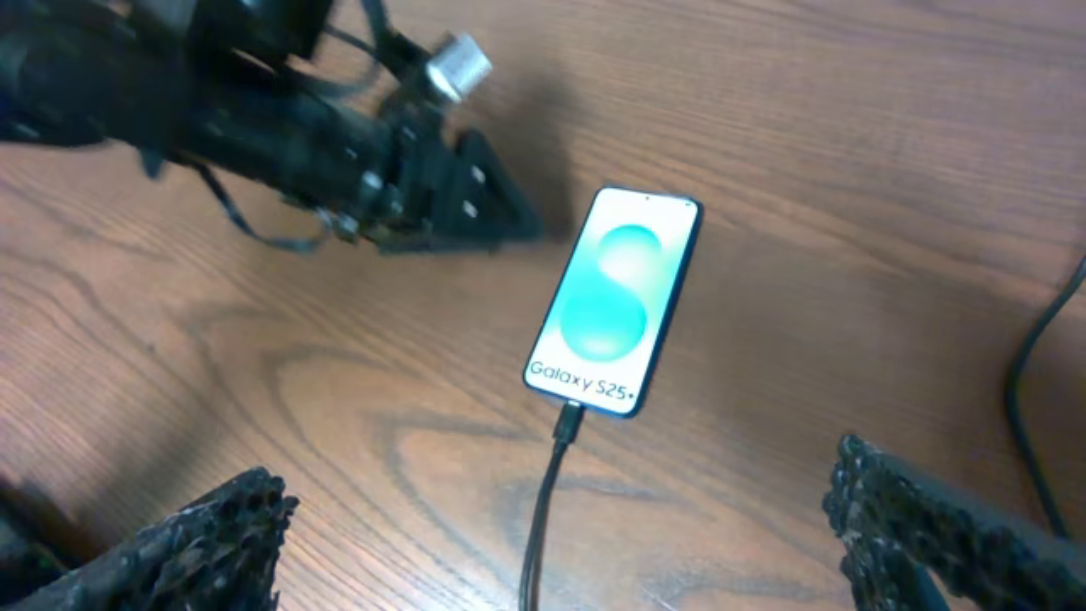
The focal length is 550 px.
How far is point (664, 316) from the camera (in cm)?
34.5
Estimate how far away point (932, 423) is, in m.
0.29
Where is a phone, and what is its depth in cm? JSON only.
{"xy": [616, 296], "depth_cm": 35.5}
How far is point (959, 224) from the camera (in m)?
0.34
